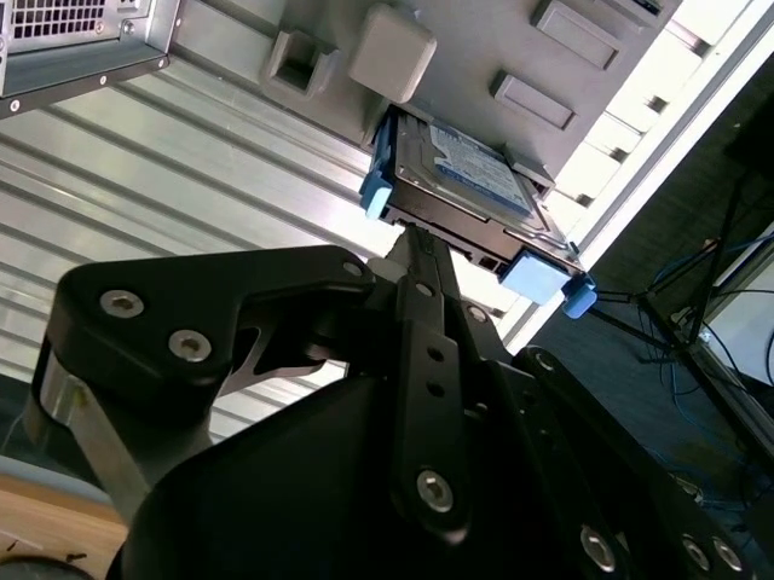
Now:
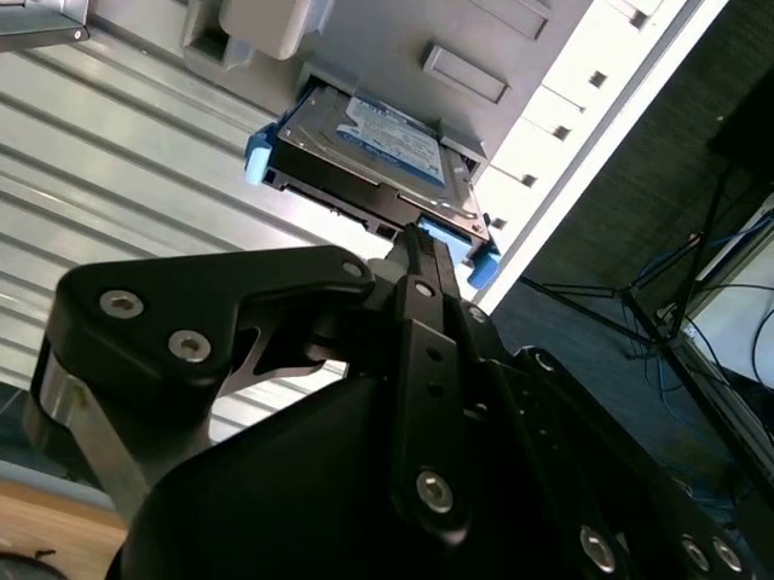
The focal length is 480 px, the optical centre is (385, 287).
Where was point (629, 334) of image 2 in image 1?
[645, 338]
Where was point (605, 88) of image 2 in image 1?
[665, 114]
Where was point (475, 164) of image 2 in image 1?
[544, 189]
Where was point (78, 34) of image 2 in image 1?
[161, 63]
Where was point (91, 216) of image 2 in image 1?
[155, 234]
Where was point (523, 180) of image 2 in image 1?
[578, 200]
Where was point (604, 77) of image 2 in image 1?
[664, 103]
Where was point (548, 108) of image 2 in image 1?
[609, 132]
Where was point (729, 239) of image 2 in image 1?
[748, 246]
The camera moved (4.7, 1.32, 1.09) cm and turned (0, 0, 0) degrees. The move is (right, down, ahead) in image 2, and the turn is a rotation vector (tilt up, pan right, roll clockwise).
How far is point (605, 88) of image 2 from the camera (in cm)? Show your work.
Same point in image 1: (665, 114)
Lens distortion: small
Without the rotation = (665, 114) rotated by (0, 0, 0) degrees = (665, 114)
Shift in x = 665 − 605 = 60 px
Pixels from centre = 665 − 385 = 280 px
Depth = (focal length × move right − pixels from centre × move ahead) ÷ shift = (480 × 4.7 − 280 × 1.09) ÷ 60 = (2256 − 305.2) ÷ 60 = 1950.8 ÷ 60 = 32.5 cm
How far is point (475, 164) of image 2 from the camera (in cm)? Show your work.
Same point in image 1: (544, 189)
Lens distortion: small
Without the rotation = (544, 189) rotated by (0, 0, 0) degrees = (544, 189)
Shift in x = 544 − 475 = 69 px
Pixels from centre = 544 − 385 = 159 px
Depth = (focal length × move right − pixels from centre × move ahead) ÷ shift = (480 × 4.7 − 159 × 1.09) ÷ 69 = (2256 − 173.31) ÷ 69 = 2082.69 ÷ 69 = 30.2 cm
